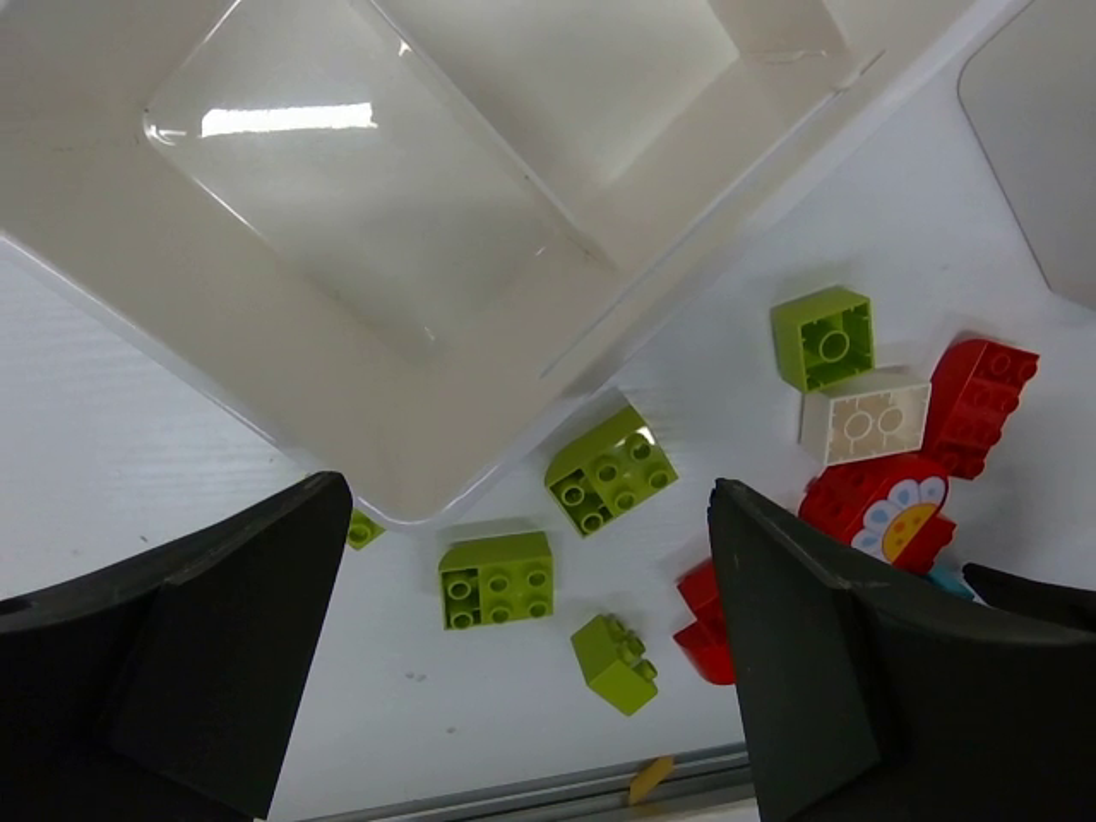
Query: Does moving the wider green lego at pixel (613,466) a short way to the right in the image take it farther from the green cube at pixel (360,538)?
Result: yes
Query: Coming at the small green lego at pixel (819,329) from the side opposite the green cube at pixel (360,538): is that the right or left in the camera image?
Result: right
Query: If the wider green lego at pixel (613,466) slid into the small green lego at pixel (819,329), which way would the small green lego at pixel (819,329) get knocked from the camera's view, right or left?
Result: right
